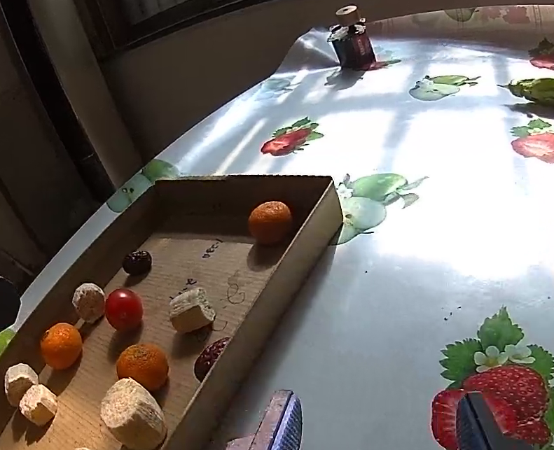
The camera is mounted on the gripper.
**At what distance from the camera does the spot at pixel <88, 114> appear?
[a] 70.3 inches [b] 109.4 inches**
a

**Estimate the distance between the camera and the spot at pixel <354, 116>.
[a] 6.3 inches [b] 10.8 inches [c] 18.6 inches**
c

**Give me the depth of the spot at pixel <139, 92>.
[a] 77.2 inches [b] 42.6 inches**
a

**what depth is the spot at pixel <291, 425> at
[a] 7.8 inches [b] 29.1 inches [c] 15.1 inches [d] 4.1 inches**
d

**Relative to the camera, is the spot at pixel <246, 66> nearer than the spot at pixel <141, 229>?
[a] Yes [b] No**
b

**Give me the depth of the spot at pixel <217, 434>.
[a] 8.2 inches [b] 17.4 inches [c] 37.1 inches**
a

